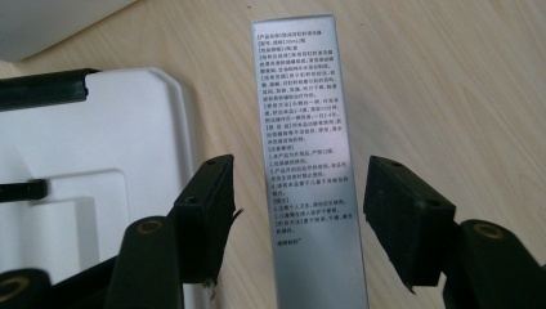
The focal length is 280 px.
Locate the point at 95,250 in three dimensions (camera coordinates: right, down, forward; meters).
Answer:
(-0.107, 0.058, 0.169)

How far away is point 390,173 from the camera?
0.282 ft

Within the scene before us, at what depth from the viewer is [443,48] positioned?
8.08 inches

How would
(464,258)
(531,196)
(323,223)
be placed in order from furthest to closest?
(531,196) → (323,223) → (464,258)

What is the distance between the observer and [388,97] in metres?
0.202

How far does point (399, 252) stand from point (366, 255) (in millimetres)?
125

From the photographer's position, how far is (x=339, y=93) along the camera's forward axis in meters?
0.113

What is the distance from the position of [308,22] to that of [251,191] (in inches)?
4.65

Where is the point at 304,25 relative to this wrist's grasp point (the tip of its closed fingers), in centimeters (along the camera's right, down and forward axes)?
(0.4, -6.2, 0.2)

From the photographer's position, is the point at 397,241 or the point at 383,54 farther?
the point at 383,54

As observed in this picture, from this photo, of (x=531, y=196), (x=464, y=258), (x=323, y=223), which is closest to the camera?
(x=464, y=258)

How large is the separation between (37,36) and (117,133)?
88mm

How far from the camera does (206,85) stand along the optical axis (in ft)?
0.660

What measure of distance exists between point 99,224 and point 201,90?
0.109 metres

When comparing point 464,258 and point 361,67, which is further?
point 361,67

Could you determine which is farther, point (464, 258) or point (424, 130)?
point (424, 130)

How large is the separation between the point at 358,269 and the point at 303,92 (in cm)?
7.3

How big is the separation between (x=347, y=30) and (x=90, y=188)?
0.205m

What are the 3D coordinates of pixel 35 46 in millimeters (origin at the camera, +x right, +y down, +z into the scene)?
(-160, -73, 188)

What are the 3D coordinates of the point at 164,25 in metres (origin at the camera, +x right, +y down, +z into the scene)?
(-0.079, -0.096, 0.204)

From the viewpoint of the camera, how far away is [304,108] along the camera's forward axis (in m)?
0.112

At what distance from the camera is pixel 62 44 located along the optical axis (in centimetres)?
20.1

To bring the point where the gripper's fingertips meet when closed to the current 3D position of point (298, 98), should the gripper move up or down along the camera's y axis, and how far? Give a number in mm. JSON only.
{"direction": "up", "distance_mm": 31}

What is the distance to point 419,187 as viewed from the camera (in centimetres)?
7.7

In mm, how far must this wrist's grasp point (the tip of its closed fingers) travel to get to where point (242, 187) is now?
90

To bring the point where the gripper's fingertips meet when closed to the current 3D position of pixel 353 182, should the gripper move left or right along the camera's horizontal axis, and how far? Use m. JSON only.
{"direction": "right", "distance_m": 0.023}

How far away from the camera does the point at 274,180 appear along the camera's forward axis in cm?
11.0
